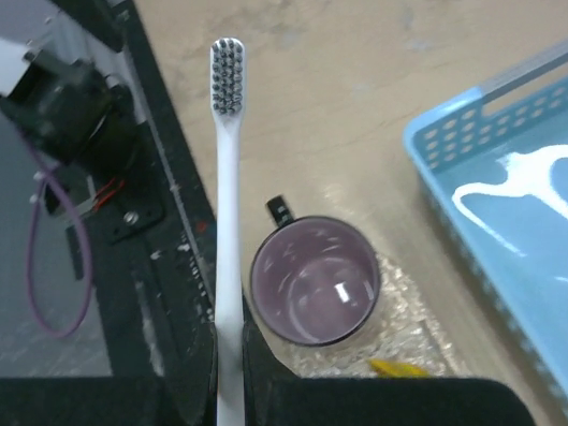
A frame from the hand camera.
Comparing how far the spot at (256, 371) and the spot at (417, 194) are from the camera, the nearer is the spot at (256, 371).
In camera coordinates, the spot at (15, 175) has a depth of fifty-five centimetres.
Between the spot at (205, 231) and the spot at (559, 311), the nearer to the camera turns out to be the spot at (559, 311).
Of the spot at (314, 186) and the spot at (468, 335), the camera is closer to the spot at (468, 335).
